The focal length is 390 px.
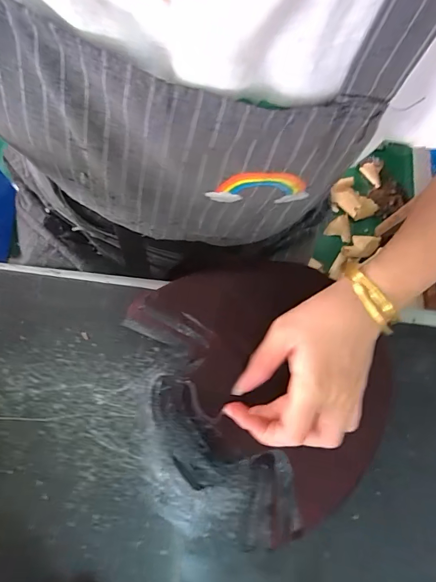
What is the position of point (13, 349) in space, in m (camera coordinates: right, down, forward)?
(-0.177, 0.050, 0.341)

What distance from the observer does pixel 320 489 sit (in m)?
0.303

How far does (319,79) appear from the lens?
0.632 ft

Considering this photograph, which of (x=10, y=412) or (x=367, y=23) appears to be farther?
(x=10, y=412)

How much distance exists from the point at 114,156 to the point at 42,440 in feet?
0.772

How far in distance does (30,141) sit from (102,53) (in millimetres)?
95

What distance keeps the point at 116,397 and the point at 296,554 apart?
188 millimetres

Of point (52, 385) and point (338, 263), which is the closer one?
point (52, 385)

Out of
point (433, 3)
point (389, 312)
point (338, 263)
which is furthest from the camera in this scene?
point (338, 263)

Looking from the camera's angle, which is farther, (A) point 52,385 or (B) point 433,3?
(A) point 52,385

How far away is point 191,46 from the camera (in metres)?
0.177

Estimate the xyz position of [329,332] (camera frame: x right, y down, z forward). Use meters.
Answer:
(0.074, 0.027, 0.259)

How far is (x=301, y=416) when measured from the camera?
256mm

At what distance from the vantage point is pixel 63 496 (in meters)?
0.316

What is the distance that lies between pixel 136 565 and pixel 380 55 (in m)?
0.374

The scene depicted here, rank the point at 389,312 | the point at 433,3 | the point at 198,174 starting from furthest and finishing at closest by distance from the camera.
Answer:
the point at 389,312 → the point at 198,174 → the point at 433,3

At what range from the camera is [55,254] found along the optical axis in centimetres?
44.3

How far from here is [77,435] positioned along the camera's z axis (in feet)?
1.070

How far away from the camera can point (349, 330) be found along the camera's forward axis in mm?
263

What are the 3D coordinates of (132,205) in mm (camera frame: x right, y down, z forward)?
(-62, -62, 287)

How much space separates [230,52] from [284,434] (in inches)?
8.64

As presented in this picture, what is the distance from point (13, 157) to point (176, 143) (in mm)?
341

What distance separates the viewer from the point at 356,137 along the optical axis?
22.2 centimetres
